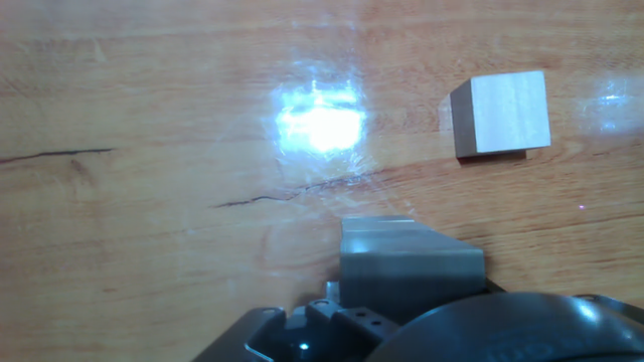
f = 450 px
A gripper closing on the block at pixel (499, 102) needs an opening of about 7.8 cm.
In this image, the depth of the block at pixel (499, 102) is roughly 36.0 cm.
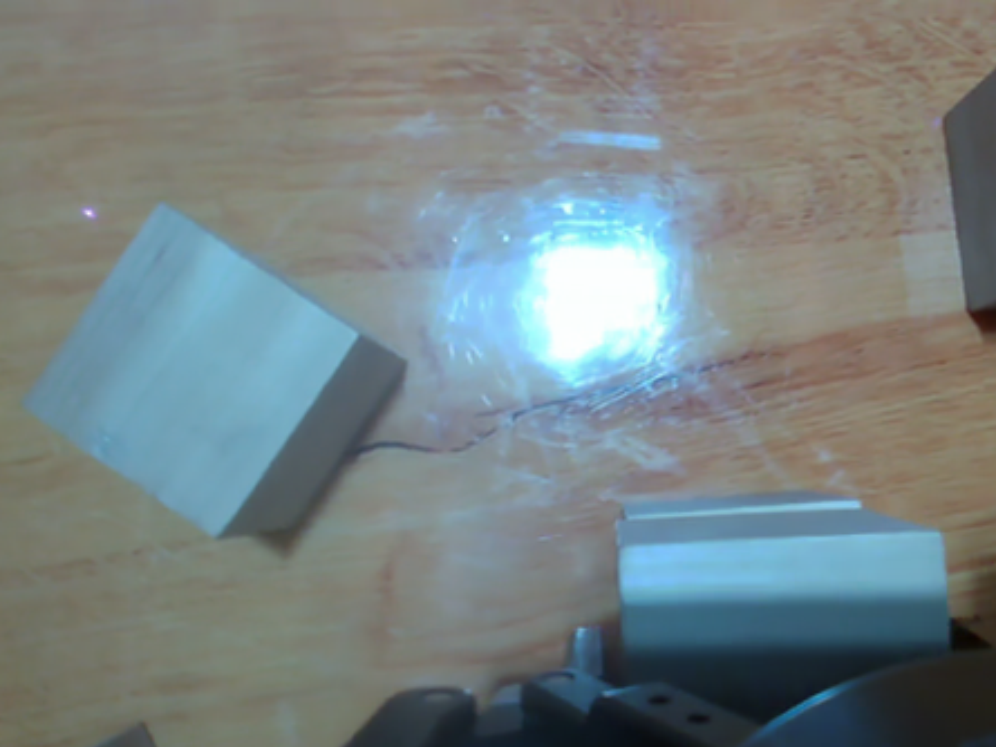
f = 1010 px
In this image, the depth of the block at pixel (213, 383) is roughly 24.6 cm.
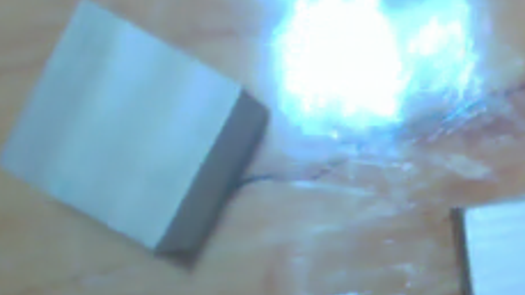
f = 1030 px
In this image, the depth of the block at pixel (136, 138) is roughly 33.3 cm.
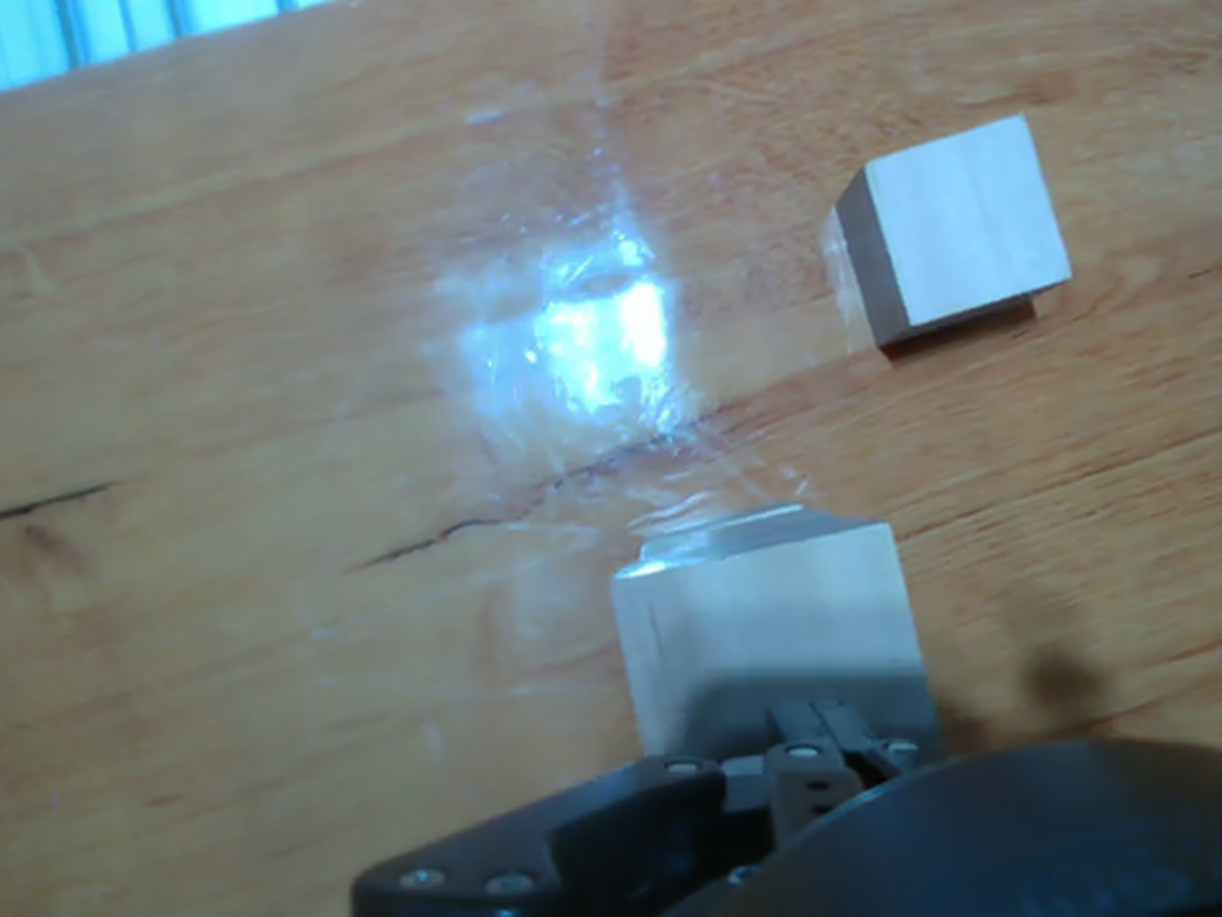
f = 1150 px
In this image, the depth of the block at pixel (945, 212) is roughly 40.4 cm.
